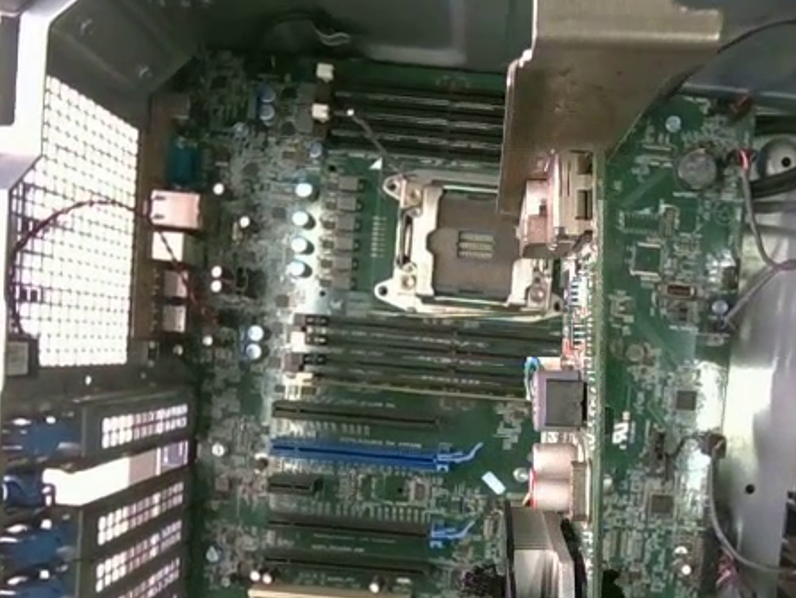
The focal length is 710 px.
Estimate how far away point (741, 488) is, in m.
0.402
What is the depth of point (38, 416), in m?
0.262
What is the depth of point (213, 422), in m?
0.380
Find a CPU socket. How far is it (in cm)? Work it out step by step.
Position in the image: (457, 268)
Edge pixels: (467, 316), (477, 176)
Apparent size = sqrt((477 - 467)^2 + (316 - 176)^2) = 140 px
Actual size: about 7.5 cm
Depth = focal length * actual size / apparent size = 710 * 7.5 / 140 = 38.0 cm
